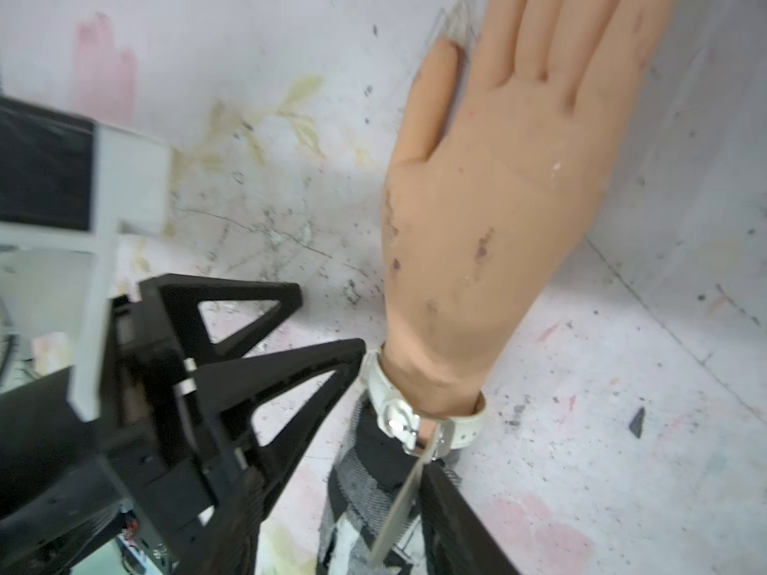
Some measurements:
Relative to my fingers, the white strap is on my right.
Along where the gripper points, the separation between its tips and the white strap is 4.0 cm.
